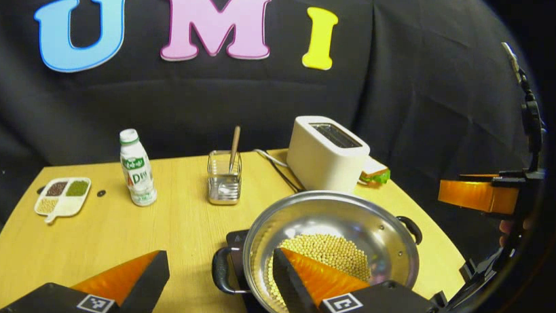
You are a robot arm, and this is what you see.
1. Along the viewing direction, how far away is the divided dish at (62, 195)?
Looks like 34.8 cm.
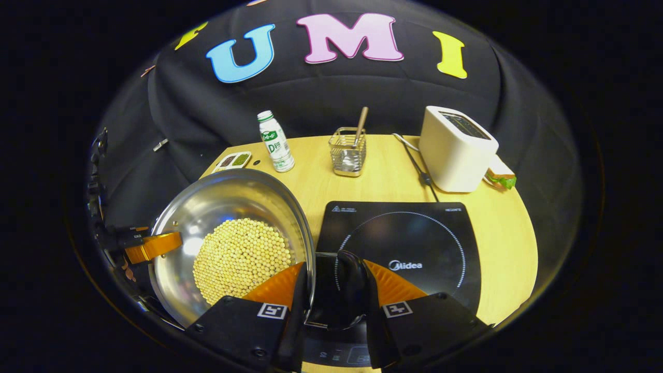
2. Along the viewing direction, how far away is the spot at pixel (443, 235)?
Looks like 22.3 cm.
